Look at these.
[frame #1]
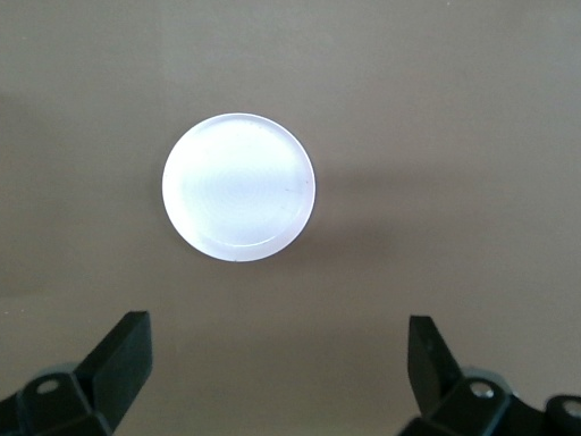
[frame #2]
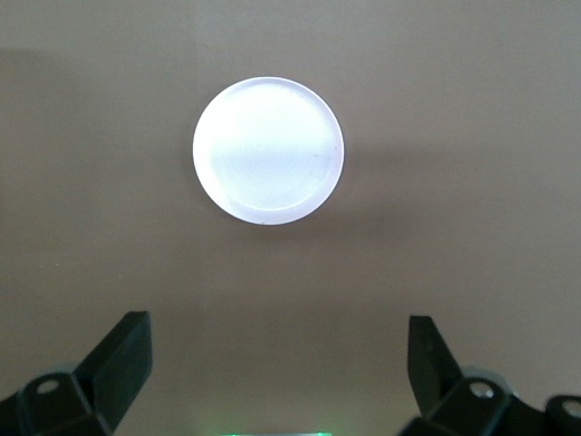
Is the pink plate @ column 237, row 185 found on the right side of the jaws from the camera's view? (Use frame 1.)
No.
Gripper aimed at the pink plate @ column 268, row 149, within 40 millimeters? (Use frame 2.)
No.
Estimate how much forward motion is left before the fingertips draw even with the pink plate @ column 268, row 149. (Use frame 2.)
401 millimeters.
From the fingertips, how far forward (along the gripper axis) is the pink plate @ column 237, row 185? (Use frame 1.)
392 millimeters.
